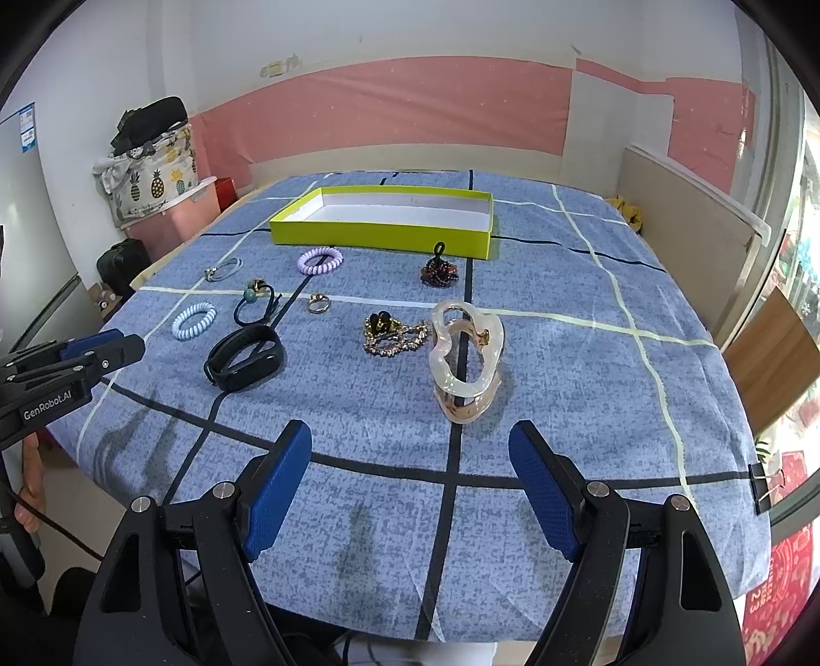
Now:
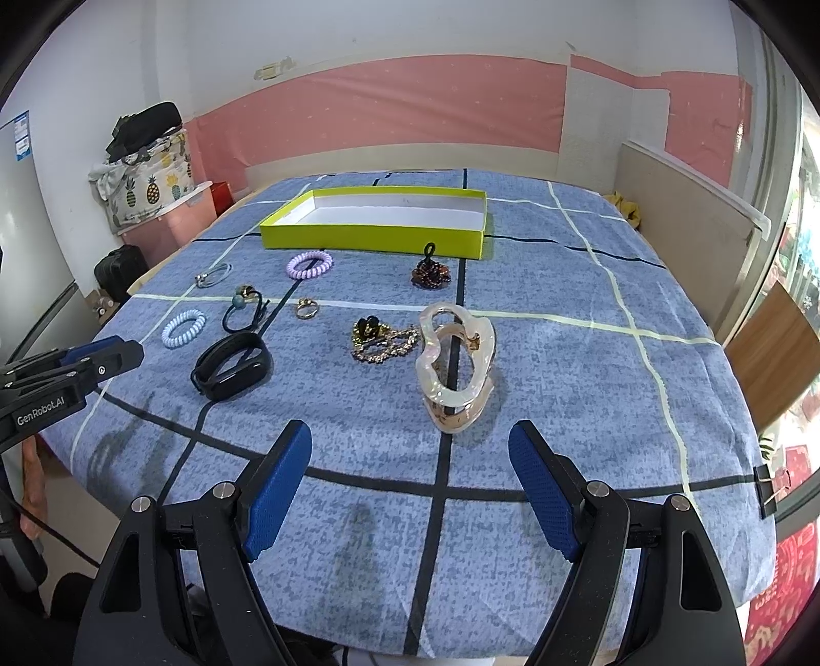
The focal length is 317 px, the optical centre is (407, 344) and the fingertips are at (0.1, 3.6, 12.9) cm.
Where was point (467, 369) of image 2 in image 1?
[475, 364]
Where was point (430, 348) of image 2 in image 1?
[442, 342]
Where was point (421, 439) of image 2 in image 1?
[432, 429]
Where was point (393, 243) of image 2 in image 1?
[402, 241]
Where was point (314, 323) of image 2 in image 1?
[326, 317]
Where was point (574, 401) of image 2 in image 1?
[576, 397]
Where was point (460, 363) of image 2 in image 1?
[469, 358]
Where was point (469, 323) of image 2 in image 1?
[478, 319]
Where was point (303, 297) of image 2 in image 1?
[315, 292]
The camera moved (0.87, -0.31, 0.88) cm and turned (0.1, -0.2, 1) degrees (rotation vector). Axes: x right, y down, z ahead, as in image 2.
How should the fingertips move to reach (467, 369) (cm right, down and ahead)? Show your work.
In image 1: (475, 364)
Lens distortion: small
Corrected for the turn = (475, 364) rotated by (-0.1, 0.2, -1) degrees = (477, 363)
Disparity in x = 477 − 467 = 10 px
Pixels from centre = 477 − 407 = 70 px
Depth = (focal length × move right − pixels from centre × move ahead) ÷ disparity = (317 × 0.87 − 70 × 0.88) ÷ 10 = (275.79 − 61.6) ÷ 10 = 214.19 ÷ 10 = 21.4 cm
Right of the camera = (x − centre x) × depth ÷ focal length = (467 − 407) × 21.4 ÷ 317 = 4.1 cm
Down from the camera = (y − centre y) × depth ÷ focal length = (369 − 344) × 21.4 ÷ 317 = 1.7 cm
Offset = (right, down, depth) − fingertips = (4.1, 1.7, 21.4) − (0.1, 3.6, 12.9) = (4.0, -1.9, 8.5) cm
Between the fingers? no
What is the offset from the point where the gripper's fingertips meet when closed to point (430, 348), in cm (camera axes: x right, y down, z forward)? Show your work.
In image 1: (442, 342)
Lens distortion: small
Corrected for the turn = (442, 342) rotated by (-0.1, 0.2, -1) degrees = (443, 342)
Disparity in x = 443 − 430 = 13 px
Pixels from centre = 443 − 407 = 36 px
Depth = (focal length × move right − pixels from centre × move ahead) ÷ disparity = (317 × 0.87 − 36 × 0.88) ÷ 13 = (275.79 − 31.68) ÷ 13 = 244.11 ÷ 13 = 18.8 cm
Right of the camera = (x − centre x) × depth ÷ focal length = (430 − 407) × 18.8 ÷ 317 = 1.4 cm
Down from the camera = (y − centre y) × depth ÷ focal length = (348 − 344) × 18.8 ÷ 317 = 0.2 cm
Offset = (right, down, depth) − fingertips = (1.4, 0.2, 18.8) − (0.1, 3.6, 12.9) = (1.3, -3.4, 5.9) cm
Between the fingers? no
